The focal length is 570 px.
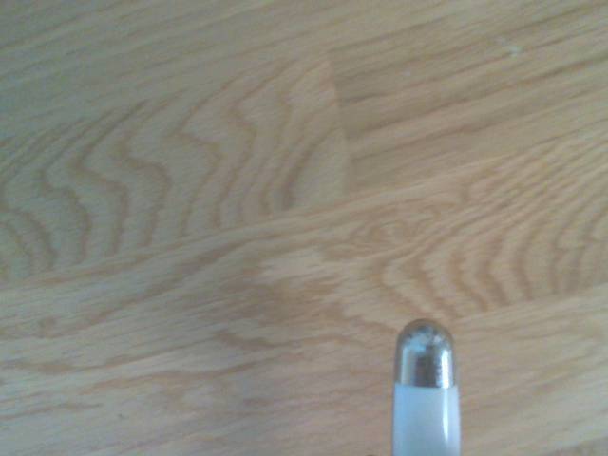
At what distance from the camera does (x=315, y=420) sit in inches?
7.78

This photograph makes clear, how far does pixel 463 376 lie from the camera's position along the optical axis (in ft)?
0.639

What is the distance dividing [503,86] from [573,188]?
41 millimetres

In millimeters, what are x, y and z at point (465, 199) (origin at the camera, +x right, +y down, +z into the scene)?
(54, -8, 195)

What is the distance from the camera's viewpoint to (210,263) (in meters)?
0.201

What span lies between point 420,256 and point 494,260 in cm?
2.4

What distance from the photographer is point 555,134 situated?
7.64 inches

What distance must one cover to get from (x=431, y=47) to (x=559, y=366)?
115 millimetres

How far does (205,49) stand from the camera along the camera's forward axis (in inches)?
7.93

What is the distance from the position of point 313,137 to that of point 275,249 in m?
0.041

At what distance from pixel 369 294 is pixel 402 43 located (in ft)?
0.286

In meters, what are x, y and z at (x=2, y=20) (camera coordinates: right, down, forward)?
(-0.108, -0.072, 0.206)

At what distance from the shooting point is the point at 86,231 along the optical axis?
0.203m

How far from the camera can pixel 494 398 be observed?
0.194 meters

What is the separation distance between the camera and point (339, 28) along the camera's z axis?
200mm

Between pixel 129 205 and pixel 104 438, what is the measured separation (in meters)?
0.081

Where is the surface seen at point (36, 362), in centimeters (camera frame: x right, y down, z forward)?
(-9.4, 4.9, 20.4)

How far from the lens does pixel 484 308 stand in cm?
19.5
